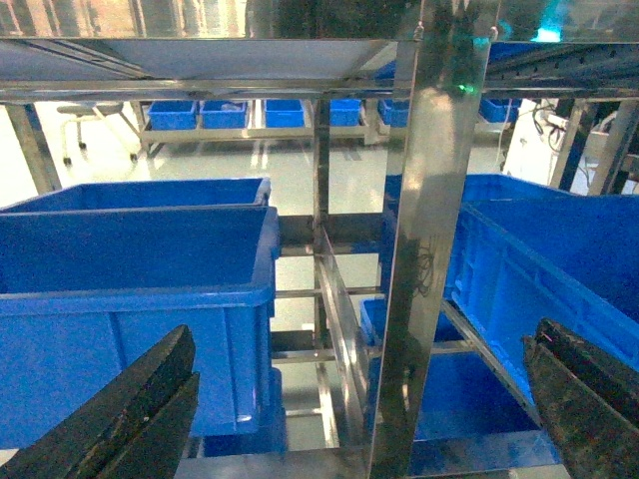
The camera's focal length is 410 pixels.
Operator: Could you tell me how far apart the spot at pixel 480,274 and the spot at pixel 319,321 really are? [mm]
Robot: 730 millimeters.
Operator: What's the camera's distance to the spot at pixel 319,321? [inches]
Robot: 49 inches.
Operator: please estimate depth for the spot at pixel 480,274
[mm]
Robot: 571 millimeters.
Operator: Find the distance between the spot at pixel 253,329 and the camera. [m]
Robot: 0.38 meters.
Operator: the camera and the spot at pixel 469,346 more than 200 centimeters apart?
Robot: Nope.
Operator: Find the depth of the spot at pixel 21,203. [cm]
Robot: 76 centimeters.
